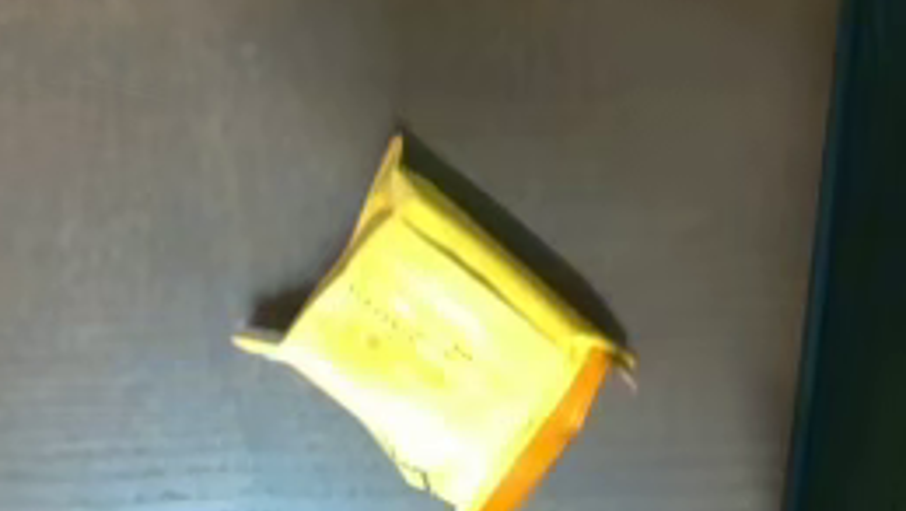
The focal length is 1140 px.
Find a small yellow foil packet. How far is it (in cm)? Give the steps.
Location: (439, 341)
Edges: (337, 267), (549, 466)
Span in the image = √((549 − 337)² + (466 − 267)²) = 291 px
Actual span ≈ 6.2 cm
Distance from the camera = focal length × actual span ÷ span in the image = 1140 × 6.2 ÷ 291 = 24.3 cm
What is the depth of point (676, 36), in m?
0.275
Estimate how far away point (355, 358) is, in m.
0.242
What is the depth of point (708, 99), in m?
0.274
